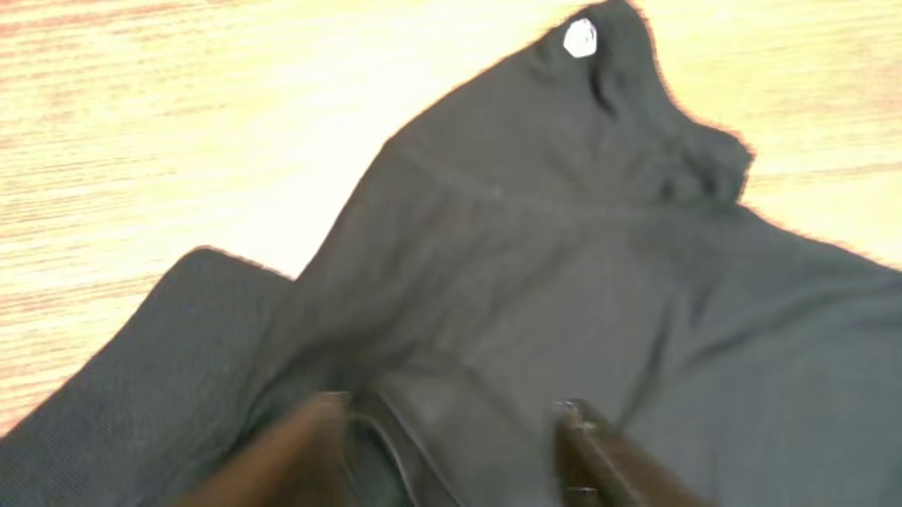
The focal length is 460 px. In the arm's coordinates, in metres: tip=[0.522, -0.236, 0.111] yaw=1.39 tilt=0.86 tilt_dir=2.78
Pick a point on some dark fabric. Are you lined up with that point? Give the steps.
Dark fabric: at (546, 268)
Spot straight below the gripper: (399, 427)
Error right in the picture ≈ 0.072 m
Error up in the picture ≈ 0.079 m
Picture right, in the arm's axes = (cos(yaw), sin(yaw)) = (cos(1.39), sin(1.39)) = (0.180, 0.984)
Picture up, in the arm's axes = (-sin(yaw), cos(yaw)) = (-0.984, 0.180)
Move = error right × picture right + error up × picture up = 0.072 × (0.180, 0.984) + 0.079 × (-0.984, 0.180) = (-0.065, 0.085) m
New position = tip + move = (0.522, -0.236) + (-0.065, 0.085) = (0.457, -0.151) m
Distance to move = √((-0.065)² + 0.085²) = 0.107 m
Lined up (within 0.02 m)? 0.107 ≥ 0.02, so no
